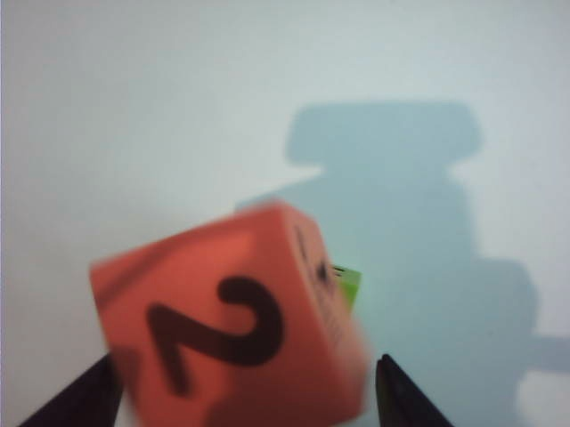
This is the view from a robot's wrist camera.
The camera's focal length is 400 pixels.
> Which of the orange block seen at (x=230, y=329) or the green block seen at (x=349, y=277) could a straight wire from the camera reach using the shorter length?
(A) the orange block
(B) the green block
A
> If the orange block seen at (x=230, y=329) slides right in the image, does the sideways gap between it and the green block seen at (x=349, y=277) get smaller?
(A) no
(B) yes
B
> Tap the green block seen at (x=349, y=277) on its right side, camera view. Does the green block seen at (x=349, y=277) end up closer or farther, relative to the orange block seen at (x=230, y=329)?
(A) closer
(B) farther
A
